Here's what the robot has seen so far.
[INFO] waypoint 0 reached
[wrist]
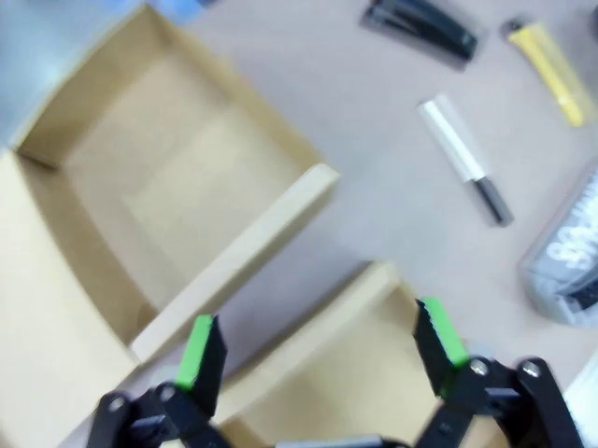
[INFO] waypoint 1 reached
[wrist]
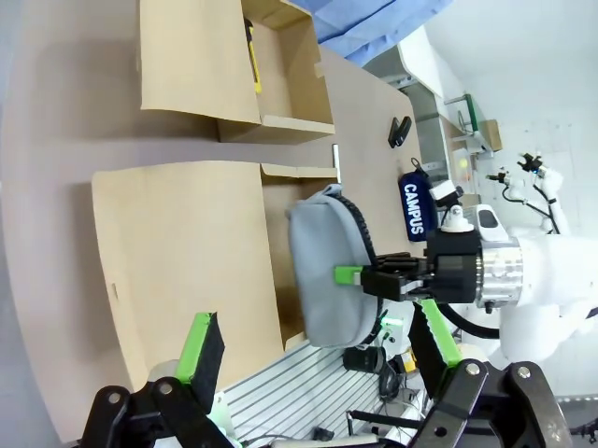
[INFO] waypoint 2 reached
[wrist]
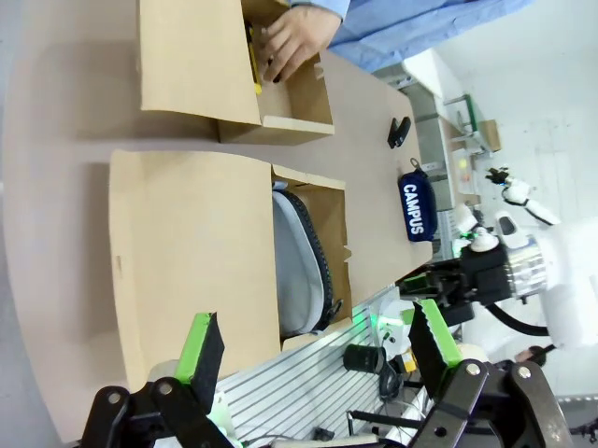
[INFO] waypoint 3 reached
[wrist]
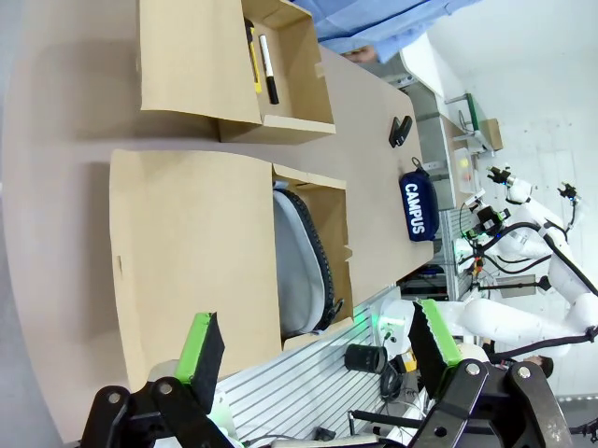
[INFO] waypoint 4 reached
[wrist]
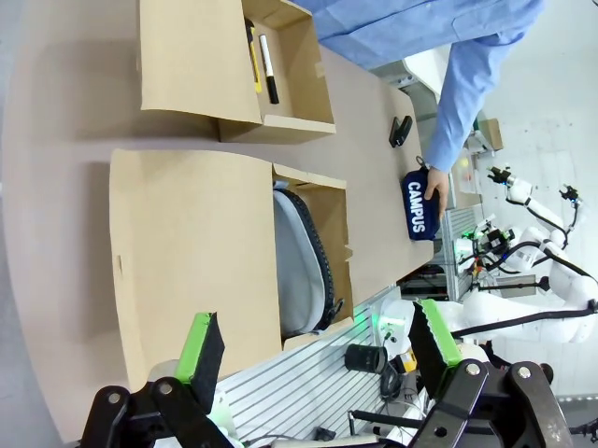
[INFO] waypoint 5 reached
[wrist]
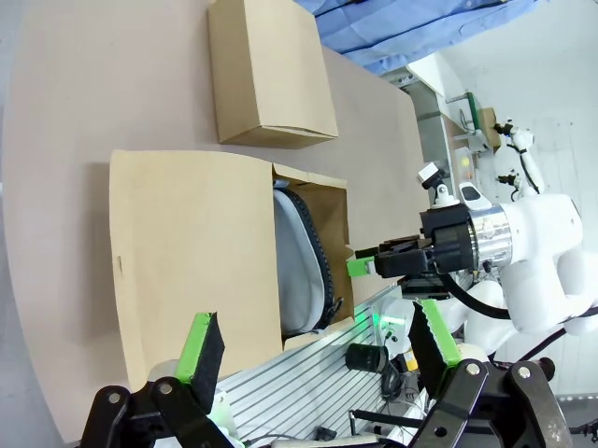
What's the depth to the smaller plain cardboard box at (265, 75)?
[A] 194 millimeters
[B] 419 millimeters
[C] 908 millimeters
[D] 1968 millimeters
B
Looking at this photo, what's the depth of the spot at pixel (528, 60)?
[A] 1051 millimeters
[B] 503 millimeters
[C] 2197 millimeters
C
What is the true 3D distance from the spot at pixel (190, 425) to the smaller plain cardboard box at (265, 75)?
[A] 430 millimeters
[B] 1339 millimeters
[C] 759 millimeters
A
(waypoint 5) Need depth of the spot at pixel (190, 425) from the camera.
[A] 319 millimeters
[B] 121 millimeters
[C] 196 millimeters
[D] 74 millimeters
D
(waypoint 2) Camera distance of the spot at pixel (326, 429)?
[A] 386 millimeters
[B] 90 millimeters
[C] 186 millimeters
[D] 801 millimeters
D
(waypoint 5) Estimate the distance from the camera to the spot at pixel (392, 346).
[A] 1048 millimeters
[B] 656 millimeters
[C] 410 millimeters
A
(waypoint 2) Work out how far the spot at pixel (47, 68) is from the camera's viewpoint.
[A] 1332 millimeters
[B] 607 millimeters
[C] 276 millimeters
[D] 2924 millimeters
C
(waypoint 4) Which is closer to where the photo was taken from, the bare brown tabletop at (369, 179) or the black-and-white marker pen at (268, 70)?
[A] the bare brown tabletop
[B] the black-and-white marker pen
B
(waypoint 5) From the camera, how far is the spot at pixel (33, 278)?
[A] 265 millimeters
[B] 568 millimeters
A
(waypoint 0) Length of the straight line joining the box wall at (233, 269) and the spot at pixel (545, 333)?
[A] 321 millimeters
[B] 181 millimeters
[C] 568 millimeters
A
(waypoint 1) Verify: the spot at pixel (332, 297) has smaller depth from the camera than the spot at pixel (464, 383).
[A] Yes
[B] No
B
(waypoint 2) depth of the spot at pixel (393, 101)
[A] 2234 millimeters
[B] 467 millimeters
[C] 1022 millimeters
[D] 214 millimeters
C
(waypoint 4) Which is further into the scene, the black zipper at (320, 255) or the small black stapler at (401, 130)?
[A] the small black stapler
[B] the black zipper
A
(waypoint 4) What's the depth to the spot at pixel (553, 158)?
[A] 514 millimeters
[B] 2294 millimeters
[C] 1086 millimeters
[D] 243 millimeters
B
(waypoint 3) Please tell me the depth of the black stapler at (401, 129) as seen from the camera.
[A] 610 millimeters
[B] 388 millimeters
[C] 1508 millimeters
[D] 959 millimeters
D
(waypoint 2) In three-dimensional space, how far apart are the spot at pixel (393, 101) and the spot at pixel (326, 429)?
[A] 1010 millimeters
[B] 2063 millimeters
A
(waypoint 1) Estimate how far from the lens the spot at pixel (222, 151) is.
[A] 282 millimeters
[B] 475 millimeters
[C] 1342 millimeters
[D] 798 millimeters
B
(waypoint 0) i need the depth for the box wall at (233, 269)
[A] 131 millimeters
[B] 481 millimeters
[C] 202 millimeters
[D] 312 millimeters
C
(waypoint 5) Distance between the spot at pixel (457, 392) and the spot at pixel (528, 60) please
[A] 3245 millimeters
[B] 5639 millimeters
A
